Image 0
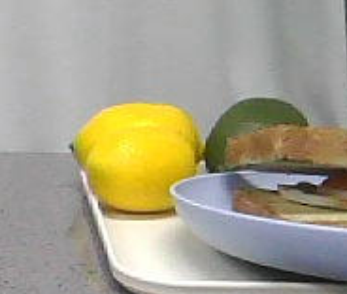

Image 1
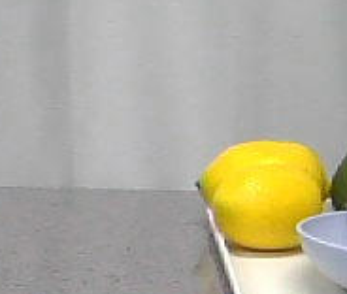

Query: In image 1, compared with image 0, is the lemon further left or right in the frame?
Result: right
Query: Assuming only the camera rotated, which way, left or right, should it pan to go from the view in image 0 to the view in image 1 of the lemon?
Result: left
